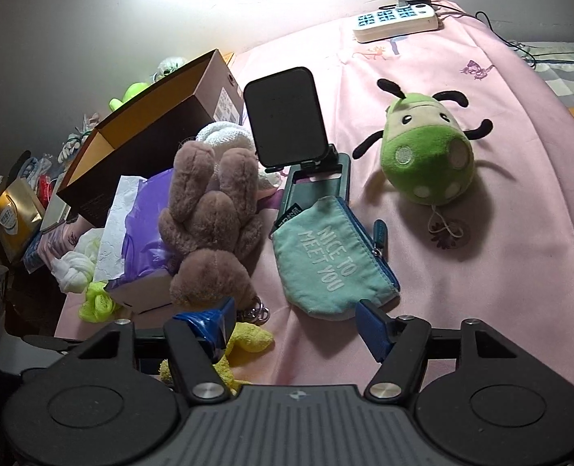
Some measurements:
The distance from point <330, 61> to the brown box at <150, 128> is 13.3 inches.
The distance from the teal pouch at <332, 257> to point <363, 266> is 1.0 inches.
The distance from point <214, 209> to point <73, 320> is 13.6 inches.
